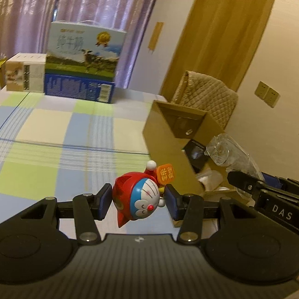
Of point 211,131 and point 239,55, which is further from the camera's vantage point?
point 239,55

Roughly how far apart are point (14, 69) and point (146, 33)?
116.4cm

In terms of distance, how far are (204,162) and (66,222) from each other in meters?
0.398

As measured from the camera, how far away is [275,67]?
68.7cm

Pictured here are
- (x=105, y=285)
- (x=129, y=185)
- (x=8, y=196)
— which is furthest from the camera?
(x=8, y=196)

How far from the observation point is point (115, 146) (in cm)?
49.7

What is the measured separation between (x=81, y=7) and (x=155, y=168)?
162.7 centimetres

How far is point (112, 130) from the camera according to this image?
547 mm

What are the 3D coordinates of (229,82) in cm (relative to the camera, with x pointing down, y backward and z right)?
(-41.5, -93.5, 50.7)

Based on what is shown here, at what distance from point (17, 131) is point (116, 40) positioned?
1.443 feet

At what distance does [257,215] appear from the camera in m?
0.071

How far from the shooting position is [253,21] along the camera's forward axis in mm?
658

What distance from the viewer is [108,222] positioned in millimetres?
315

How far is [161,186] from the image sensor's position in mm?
158

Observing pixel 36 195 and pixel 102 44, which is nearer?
pixel 36 195

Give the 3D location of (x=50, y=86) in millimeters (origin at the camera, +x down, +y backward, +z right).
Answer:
(-243, -553, -379)

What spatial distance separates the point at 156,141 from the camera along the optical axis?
46.6 cm
